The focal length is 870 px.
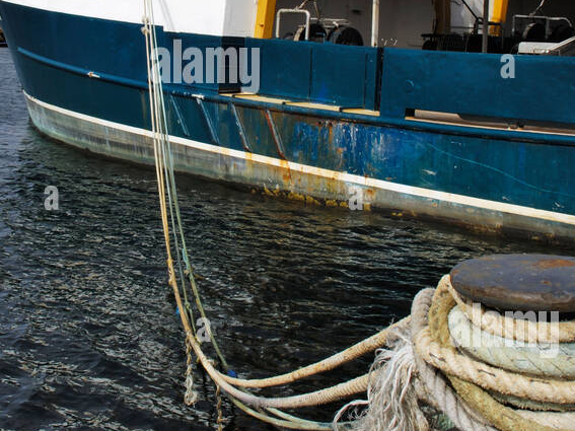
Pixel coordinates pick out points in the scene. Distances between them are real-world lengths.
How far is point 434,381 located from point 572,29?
1442cm

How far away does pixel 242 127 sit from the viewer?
12.9m

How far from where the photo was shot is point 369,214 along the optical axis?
11729 millimetres

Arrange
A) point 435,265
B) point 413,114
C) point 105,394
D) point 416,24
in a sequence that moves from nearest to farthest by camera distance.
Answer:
point 105,394, point 435,265, point 413,114, point 416,24

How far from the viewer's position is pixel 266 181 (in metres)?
12.9

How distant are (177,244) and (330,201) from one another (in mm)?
2765

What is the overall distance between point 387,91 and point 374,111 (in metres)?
0.35

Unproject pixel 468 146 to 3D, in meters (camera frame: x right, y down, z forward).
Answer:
(2.20, -0.86, 10.90)

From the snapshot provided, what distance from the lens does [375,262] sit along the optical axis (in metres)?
9.77

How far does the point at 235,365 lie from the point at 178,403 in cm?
69

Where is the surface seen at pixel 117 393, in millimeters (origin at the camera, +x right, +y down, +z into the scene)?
(-1274, 1320, 6581)

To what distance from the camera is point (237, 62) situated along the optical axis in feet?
42.5

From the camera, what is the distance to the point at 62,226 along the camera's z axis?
37.3 feet

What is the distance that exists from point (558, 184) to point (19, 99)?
2356cm

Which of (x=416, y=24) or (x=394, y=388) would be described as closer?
(x=394, y=388)

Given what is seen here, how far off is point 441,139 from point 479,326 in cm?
850

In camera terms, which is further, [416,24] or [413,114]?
[416,24]

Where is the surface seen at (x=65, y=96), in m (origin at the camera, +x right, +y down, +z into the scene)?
(-4.14, -2.20, 15.81)

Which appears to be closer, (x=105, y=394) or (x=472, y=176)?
(x=105, y=394)

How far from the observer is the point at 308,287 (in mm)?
8895

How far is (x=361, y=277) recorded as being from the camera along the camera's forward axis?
9254 mm

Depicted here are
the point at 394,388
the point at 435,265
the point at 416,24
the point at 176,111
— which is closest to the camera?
the point at 394,388

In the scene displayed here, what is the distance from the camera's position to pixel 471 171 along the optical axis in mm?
10926
